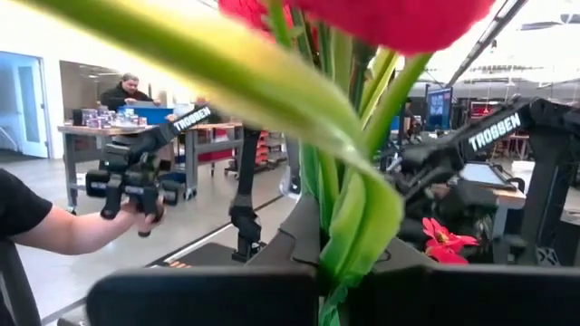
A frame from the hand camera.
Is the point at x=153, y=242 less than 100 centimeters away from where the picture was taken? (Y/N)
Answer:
N
